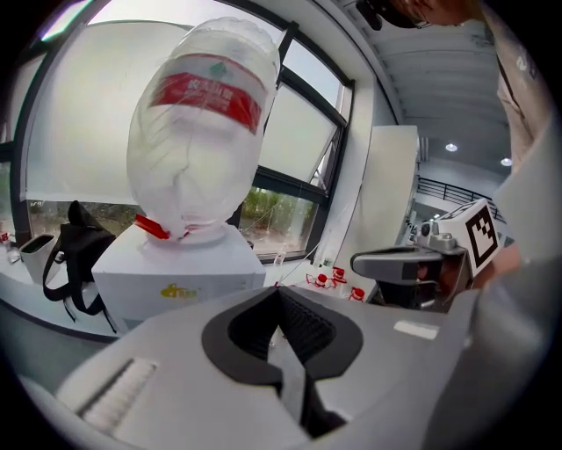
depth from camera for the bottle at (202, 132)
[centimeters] 14.0 centimeters.
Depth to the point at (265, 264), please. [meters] 1.098 meters.
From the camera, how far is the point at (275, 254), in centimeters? 120.4 centimeters.
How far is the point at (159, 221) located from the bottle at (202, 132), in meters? 0.142 meters.
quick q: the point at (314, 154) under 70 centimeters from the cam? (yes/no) No.
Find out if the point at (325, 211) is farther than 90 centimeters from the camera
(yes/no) Yes.
